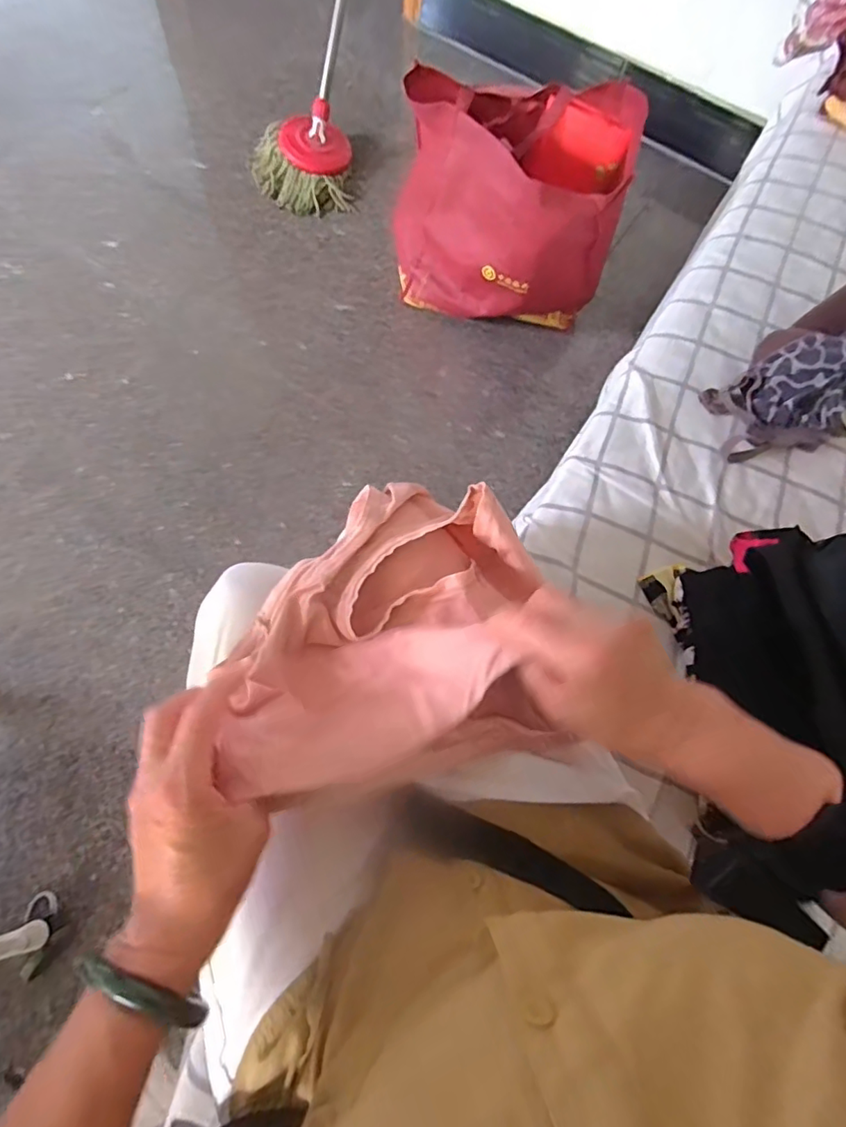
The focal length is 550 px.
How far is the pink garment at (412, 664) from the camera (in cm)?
37.3
